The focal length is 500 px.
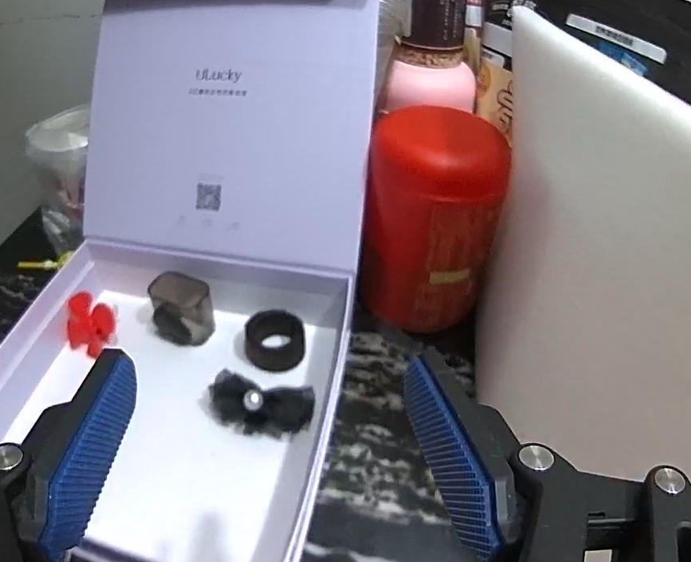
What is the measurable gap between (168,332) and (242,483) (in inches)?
5.33

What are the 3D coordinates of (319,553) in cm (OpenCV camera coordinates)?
(-0.9, 16.0, 25.8)

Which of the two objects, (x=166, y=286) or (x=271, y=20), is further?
(x=166, y=286)

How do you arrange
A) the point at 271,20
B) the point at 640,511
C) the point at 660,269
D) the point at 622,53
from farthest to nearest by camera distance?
the point at 271,20, the point at 622,53, the point at 660,269, the point at 640,511

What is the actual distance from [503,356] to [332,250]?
0.454 ft

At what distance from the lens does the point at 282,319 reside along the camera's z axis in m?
0.361

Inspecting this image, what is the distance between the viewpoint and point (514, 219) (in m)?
0.301

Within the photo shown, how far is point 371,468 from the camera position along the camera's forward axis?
11.98 inches

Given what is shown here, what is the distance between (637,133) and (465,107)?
0.238 m

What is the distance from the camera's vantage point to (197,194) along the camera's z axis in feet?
1.143

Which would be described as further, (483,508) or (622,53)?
(622,53)

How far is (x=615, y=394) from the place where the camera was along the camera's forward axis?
196mm

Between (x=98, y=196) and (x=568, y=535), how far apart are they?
0.389m

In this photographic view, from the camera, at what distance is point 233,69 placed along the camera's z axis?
0.325 m

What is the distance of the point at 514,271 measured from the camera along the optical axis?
0.293 m

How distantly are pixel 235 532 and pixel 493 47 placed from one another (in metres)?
0.396

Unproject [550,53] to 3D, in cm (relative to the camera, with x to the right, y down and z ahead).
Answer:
(10.6, -10.8, 21.3)

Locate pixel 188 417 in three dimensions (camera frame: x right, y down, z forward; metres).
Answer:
(-0.105, 0.096, 0.318)

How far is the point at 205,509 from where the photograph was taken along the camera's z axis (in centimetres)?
27.1

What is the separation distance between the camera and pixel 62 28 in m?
0.486

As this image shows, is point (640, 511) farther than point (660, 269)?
No

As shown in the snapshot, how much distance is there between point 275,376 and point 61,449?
0.278 meters

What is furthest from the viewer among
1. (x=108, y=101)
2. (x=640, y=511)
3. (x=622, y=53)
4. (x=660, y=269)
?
(x=108, y=101)
